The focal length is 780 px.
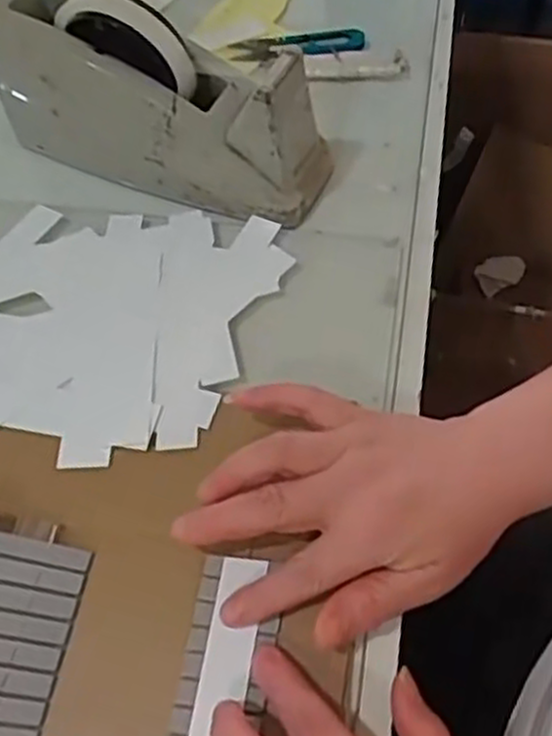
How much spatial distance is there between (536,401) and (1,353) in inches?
11.56

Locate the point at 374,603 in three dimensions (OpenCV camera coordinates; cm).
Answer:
(4.4, 10.2, 35.5)

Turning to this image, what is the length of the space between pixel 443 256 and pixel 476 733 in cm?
72.7

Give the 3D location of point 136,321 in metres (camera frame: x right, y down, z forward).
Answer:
(-0.080, -0.029, 0.463)

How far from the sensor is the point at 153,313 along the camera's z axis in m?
0.464

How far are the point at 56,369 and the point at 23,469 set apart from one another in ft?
0.185

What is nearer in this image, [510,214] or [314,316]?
[314,316]

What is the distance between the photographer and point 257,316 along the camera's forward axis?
0.460 metres

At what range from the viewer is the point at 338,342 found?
1.484 ft

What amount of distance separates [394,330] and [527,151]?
2.315ft

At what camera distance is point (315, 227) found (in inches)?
19.38

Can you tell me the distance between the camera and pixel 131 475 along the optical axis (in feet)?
1.377

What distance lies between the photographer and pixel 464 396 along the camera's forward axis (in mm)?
850

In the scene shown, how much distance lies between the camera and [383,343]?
0.451 meters

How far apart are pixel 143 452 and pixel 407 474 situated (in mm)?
140

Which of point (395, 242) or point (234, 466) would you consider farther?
point (395, 242)

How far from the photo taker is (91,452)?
0.424 metres

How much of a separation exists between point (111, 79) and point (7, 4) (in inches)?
3.27

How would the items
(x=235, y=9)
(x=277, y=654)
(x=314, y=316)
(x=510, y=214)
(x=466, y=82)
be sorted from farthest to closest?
(x=510, y=214)
(x=466, y=82)
(x=235, y=9)
(x=314, y=316)
(x=277, y=654)

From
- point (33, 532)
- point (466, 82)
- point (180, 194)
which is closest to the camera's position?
point (33, 532)

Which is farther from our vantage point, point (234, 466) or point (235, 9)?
point (235, 9)

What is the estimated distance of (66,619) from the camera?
0.384m

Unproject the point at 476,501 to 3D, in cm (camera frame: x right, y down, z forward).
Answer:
(9.4, 6.1, 36.6)
